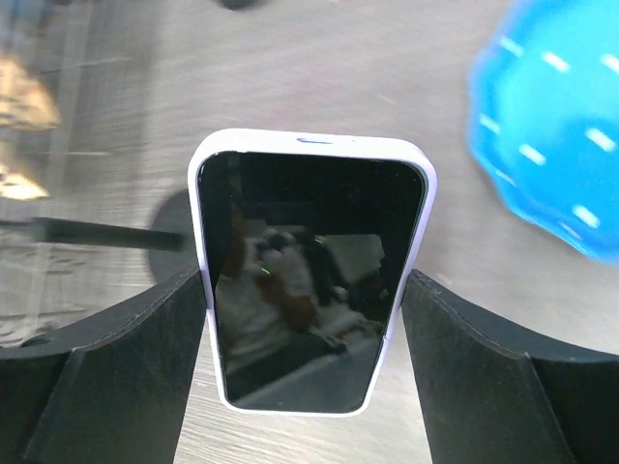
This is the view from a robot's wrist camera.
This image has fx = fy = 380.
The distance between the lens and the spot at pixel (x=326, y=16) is 34.5 cm.
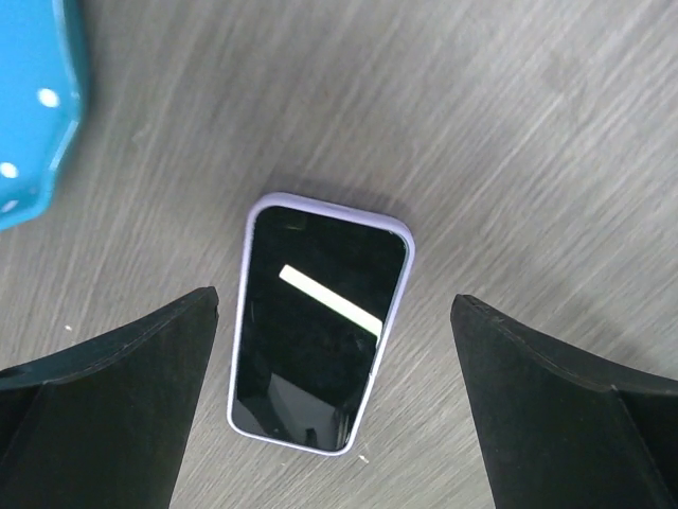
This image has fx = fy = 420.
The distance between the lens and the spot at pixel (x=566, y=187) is 17.6 cm.
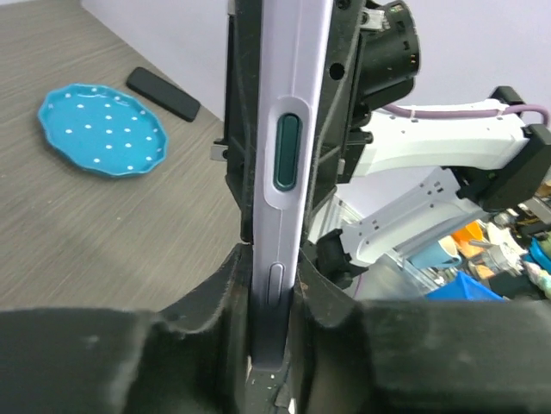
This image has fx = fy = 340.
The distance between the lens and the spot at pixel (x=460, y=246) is 96.2 cm.
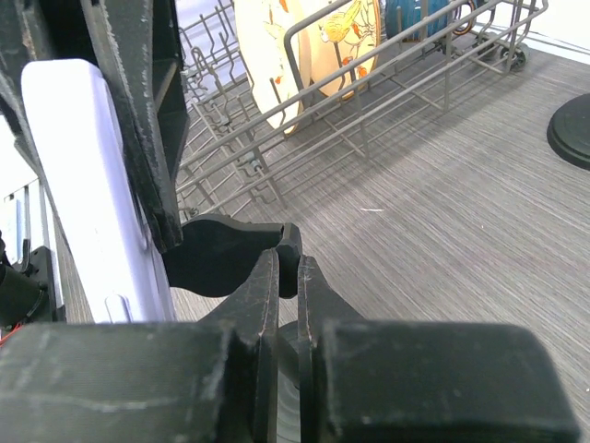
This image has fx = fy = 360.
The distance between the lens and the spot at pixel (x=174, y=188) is 11.2 cm.
